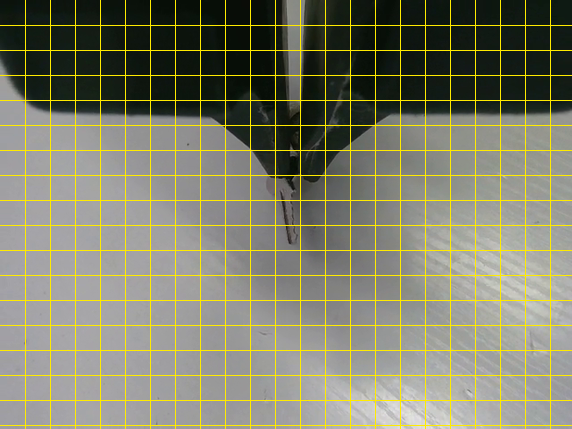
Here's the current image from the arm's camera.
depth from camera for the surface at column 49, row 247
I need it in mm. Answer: 179 mm, roughly.
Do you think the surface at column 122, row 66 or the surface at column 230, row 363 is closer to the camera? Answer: It looks like the surface at column 122, row 66 is nearer.
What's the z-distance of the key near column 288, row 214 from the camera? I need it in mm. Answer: It's about 146 mm away.
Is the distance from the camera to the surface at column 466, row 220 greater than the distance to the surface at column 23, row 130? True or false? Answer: False.
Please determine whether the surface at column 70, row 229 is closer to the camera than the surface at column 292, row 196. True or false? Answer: False.
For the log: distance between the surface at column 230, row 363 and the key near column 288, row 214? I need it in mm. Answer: Estimated: 63 mm.
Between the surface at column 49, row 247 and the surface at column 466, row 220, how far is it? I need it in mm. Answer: roughly 196 mm
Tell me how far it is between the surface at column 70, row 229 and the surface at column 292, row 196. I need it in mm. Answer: I'd say 118 mm.
